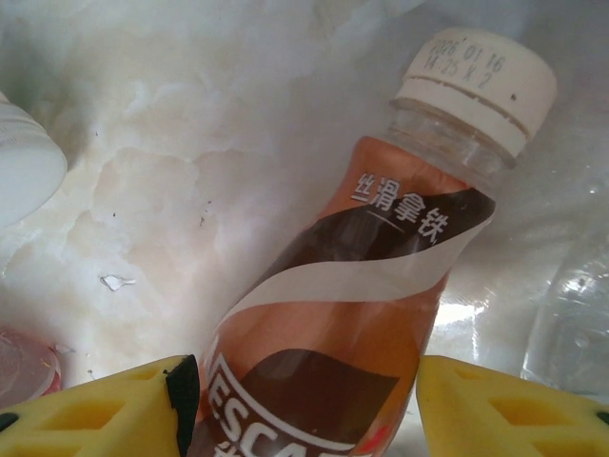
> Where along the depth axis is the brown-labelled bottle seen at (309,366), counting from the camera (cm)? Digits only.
7.9
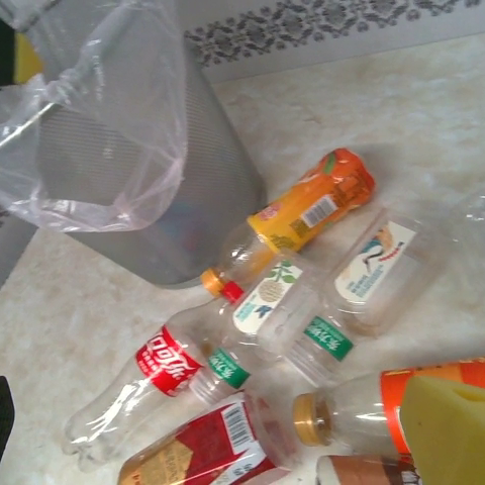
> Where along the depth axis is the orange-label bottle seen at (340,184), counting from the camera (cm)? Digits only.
38.7
